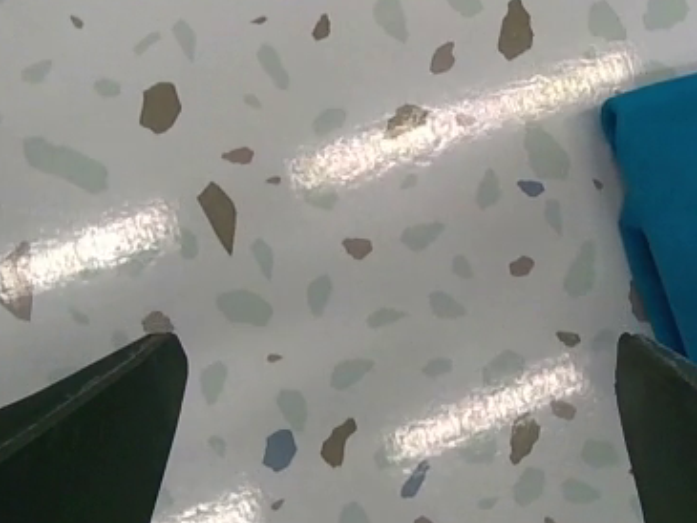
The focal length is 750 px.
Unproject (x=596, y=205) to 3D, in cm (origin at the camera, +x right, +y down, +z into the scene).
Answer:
(10.2, -2.3, 29.5)

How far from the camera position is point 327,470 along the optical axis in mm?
292

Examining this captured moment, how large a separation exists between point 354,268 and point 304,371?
4.3 centimetres

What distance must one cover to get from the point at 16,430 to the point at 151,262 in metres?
0.187

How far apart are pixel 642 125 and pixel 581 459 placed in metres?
0.138

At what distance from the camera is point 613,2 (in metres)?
0.292

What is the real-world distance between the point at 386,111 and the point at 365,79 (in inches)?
0.58

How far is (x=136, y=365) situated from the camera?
130mm

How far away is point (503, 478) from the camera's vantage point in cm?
29.7

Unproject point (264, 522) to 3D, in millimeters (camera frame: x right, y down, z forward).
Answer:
(-31, 98, 291)

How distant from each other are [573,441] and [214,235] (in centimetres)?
16.4

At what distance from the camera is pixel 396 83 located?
287 millimetres

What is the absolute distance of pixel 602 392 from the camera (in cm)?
29.9

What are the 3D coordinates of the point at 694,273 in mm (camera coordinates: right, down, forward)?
(139, 5, 286)

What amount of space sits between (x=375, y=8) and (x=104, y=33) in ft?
0.329

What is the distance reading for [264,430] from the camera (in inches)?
11.38

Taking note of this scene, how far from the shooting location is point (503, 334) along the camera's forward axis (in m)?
0.294

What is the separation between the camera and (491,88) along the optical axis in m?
0.290
